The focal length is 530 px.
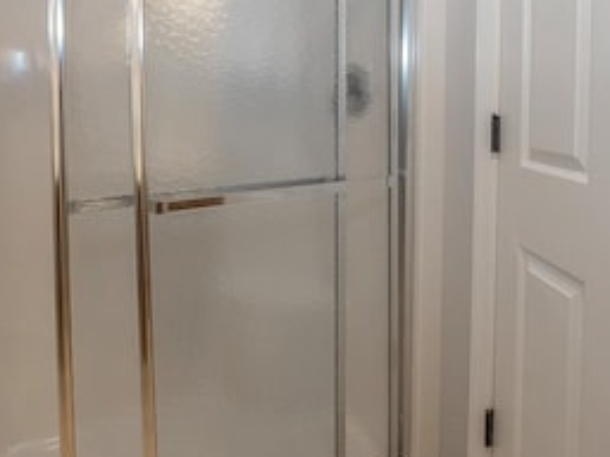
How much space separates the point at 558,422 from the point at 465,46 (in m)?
0.87

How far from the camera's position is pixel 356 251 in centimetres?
156

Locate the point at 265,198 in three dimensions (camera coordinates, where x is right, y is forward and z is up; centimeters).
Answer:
(-10, 138, 10)

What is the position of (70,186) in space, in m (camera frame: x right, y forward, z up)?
(-0.49, 1.15, 0.11)

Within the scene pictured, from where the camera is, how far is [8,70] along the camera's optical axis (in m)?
1.60

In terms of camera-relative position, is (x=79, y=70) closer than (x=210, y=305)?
Yes

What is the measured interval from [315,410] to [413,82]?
964 millimetres

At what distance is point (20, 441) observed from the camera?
5.86 feet

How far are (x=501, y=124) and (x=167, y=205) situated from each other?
808 millimetres

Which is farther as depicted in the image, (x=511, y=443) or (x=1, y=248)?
(x=1, y=248)

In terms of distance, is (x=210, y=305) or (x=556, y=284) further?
(x=210, y=305)

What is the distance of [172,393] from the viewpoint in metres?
1.42

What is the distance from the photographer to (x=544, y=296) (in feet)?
3.65

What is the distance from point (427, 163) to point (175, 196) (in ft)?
2.23

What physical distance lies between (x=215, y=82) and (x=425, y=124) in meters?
0.58

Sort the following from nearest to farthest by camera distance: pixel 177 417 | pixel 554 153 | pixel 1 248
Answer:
pixel 554 153
pixel 177 417
pixel 1 248

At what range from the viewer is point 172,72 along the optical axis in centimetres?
118

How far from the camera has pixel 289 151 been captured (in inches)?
54.3

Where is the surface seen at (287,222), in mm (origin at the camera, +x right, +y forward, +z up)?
(-42, 1478, 38)

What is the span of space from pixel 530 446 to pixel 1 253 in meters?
1.54

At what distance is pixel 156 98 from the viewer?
3.85 feet

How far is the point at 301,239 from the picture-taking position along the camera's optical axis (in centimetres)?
151

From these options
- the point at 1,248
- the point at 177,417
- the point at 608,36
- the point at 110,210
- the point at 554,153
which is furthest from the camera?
the point at 1,248
